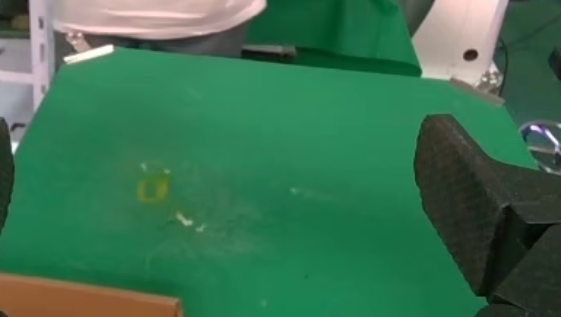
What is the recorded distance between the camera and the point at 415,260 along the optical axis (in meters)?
0.67

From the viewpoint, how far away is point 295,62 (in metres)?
1.43

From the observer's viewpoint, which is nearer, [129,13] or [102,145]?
[102,145]

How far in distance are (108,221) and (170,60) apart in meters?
0.32

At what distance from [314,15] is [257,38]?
0.14 metres

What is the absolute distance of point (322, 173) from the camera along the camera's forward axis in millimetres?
747

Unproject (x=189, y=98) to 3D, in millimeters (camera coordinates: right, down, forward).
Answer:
(-121, -79, 824)

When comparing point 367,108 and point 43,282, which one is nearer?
point 43,282

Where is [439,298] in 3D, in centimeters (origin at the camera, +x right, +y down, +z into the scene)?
(14.1, 12.7, 63.4)

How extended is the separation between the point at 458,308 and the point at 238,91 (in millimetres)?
383

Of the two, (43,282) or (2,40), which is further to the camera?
(2,40)

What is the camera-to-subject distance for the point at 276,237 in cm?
65.8

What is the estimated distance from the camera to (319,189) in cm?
72.6

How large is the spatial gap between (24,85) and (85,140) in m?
1.29

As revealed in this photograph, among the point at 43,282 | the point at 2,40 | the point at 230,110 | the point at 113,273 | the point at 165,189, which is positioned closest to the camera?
the point at 43,282

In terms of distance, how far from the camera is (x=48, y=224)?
0.62 m

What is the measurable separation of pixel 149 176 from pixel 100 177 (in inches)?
2.15

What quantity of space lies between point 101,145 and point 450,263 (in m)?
0.39

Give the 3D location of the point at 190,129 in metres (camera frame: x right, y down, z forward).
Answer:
(-0.111, -0.036, 0.773)

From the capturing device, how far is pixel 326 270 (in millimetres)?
636

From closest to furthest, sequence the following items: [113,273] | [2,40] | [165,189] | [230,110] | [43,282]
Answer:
[43,282] → [113,273] → [165,189] → [230,110] → [2,40]

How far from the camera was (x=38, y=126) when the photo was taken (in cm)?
72.8

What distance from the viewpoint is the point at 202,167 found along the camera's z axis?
0.72 m
